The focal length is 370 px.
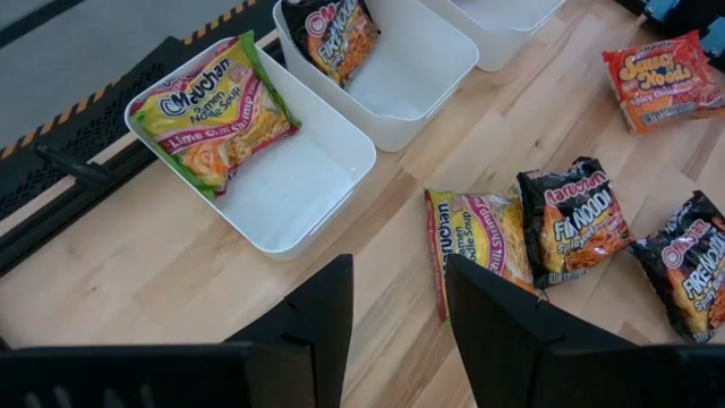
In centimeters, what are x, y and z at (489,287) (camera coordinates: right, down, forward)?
(2.8, 1.8, 8.1)

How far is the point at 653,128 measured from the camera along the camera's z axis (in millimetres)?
498

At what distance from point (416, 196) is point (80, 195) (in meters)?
0.339

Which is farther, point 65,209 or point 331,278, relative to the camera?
point 65,209

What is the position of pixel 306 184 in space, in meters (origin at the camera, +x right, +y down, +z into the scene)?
(-0.064, -0.026, 0.395)

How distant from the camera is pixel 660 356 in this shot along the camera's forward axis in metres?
0.038

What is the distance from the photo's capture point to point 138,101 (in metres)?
0.304

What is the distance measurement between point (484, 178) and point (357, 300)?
20.8 cm

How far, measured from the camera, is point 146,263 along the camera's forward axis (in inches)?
13.76

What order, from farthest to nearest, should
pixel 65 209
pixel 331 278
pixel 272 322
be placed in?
pixel 65 209
pixel 331 278
pixel 272 322

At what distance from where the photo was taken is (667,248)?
386 mm

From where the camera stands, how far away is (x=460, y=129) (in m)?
0.456

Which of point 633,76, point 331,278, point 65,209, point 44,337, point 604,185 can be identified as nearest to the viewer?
point 331,278

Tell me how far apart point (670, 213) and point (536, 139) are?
187mm

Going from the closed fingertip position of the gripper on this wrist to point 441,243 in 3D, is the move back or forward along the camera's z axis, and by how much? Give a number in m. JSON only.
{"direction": "forward", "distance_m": 0.258}

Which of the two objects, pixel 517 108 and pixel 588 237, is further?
pixel 517 108

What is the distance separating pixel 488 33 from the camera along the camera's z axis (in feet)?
1.438

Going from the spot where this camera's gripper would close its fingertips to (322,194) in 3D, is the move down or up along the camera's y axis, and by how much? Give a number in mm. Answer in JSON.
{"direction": "up", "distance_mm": 34}

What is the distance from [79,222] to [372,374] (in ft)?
1.044

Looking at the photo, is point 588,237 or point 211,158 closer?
point 211,158

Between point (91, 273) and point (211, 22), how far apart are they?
1.404 metres

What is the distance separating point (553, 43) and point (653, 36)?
0.586 feet

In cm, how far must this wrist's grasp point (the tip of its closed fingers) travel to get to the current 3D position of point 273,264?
27.9

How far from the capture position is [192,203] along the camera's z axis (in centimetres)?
37.6

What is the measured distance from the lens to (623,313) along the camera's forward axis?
1.300 ft

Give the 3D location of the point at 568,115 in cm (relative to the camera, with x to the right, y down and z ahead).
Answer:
(27.0, -12.4, 48.7)

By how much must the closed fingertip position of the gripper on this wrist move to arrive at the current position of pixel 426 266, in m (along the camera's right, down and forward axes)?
(0.054, 0.043, 0.277)
